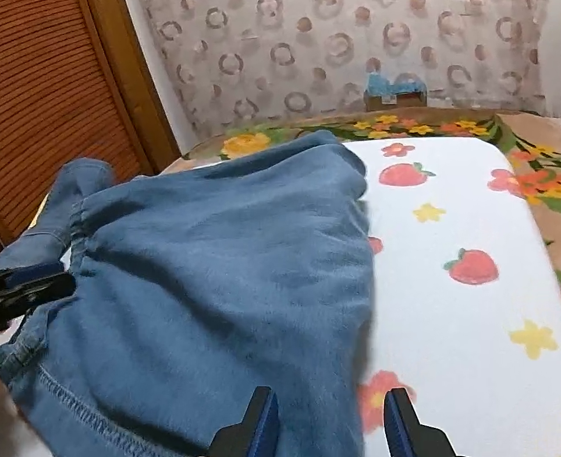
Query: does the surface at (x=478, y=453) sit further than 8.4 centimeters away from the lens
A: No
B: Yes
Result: B
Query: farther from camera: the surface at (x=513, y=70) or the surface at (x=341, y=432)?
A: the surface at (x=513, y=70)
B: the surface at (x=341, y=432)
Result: A
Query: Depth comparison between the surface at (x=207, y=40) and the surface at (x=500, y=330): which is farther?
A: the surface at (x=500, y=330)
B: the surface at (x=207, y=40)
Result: B
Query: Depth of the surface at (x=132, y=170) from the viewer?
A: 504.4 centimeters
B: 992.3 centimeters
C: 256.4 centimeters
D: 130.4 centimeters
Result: D
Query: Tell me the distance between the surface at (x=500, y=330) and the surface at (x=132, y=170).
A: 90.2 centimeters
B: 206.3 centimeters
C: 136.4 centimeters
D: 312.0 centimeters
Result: C
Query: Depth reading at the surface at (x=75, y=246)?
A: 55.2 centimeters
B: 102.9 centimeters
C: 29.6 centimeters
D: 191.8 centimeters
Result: C
